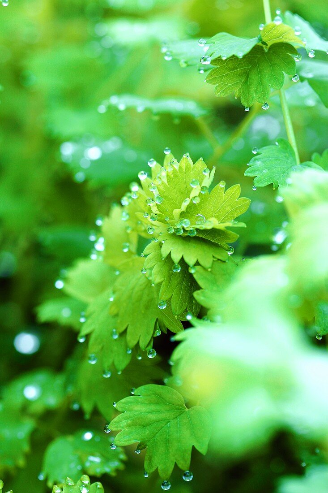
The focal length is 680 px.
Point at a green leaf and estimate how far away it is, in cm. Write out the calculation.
Location: (162, 427)
Edges: (117, 403), (205, 451)
Apparent size = √((205 - 117)² + (451 - 403)²) = 100 px
Real size ≈ 2.1 cm
Distance = focal length · real size / apparent size = 680 · 2.1 / 100 = 14.3 cm
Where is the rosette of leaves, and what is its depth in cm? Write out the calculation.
Location: (182, 226)
Edges: (177, 316), (185, 155)
Apparent size = √((185 - 177)² + (316 - 155)²) = 161 px
Real size ≈ 3.5 cm
Distance = focal length · real size / apparent size = 680 · 3.5 / 161 = 14.8 cm
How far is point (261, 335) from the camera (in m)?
0.100
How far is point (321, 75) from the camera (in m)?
0.176
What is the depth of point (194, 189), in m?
0.143
